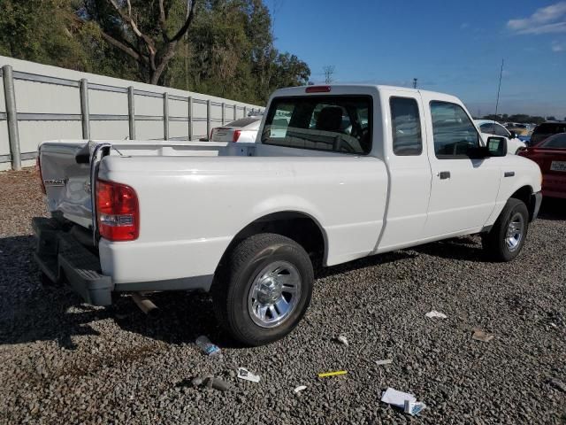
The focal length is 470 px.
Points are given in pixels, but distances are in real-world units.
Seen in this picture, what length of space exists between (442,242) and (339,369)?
13.0 feet

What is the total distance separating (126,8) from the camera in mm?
29172

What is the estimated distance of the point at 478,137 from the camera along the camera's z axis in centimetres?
512

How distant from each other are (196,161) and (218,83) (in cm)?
4023

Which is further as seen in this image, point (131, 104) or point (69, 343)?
point (131, 104)

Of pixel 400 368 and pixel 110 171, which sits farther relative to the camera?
pixel 400 368

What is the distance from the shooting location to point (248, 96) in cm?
4819

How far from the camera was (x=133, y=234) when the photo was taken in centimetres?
275

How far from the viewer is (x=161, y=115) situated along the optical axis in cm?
1744

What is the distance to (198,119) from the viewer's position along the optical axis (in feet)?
71.1

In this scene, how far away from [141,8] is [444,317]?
31.7 m

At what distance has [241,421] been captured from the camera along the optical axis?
2.61 m

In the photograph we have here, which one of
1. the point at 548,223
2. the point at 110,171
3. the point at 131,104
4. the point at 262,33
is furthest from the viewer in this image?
the point at 262,33

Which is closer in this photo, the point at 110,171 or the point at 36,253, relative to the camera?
the point at 110,171

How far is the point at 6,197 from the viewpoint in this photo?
26.1ft

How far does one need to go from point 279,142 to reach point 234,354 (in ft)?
8.21

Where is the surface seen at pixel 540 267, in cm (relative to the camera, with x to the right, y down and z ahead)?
(314, 67, 567)

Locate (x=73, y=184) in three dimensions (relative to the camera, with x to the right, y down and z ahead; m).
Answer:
(-1.65, -0.22, 3.68)

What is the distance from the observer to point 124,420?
101 inches

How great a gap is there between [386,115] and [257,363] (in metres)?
2.36

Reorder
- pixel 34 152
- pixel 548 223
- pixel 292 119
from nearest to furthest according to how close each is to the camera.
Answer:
pixel 292 119 → pixel 548 223 → pixel 34 152

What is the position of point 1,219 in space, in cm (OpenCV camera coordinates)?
(-398, 9, 659)

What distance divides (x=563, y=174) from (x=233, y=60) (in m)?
37.3
